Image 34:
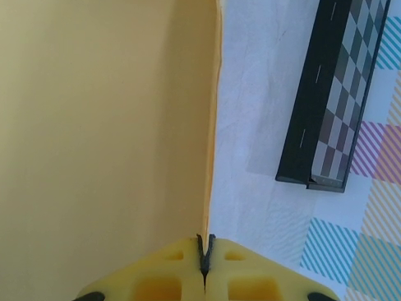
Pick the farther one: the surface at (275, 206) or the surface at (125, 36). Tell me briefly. The surface at (275, 206) is the farther one.
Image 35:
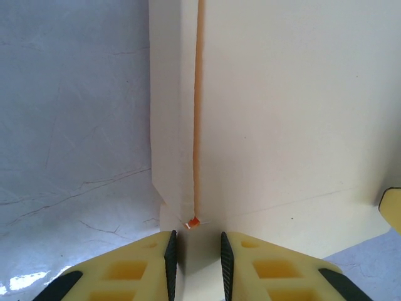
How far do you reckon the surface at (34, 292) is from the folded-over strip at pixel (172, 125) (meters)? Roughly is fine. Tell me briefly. roughly 0.09 meters
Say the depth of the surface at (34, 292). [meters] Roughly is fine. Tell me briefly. 0.10 meters.
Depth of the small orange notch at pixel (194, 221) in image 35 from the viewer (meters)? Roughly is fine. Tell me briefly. Maybe 0.09 meters.
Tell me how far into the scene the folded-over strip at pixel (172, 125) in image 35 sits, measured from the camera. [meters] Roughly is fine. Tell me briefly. Somewhere near 0.08 meters.
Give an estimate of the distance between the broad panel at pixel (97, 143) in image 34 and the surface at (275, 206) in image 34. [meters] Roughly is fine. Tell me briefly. About 0.33 meters.
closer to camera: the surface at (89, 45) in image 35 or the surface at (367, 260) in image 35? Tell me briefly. That would be the surface at (89, 45) in image 35.
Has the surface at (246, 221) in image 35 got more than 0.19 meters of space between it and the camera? No.
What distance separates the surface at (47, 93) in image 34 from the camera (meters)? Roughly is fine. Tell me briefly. Around 0.13 meters.
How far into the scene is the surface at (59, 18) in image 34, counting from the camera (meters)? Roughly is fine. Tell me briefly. 0.13 meters.
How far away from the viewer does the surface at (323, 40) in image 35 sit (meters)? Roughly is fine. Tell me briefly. The camera is 0.09 meters from the surface at (323, 40) in image 35.
